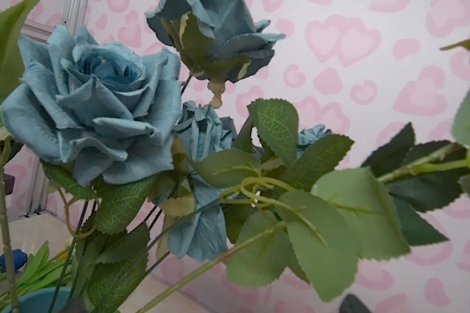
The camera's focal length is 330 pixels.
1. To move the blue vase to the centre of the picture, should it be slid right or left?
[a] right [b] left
[a]
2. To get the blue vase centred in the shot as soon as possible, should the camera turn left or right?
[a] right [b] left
[b]
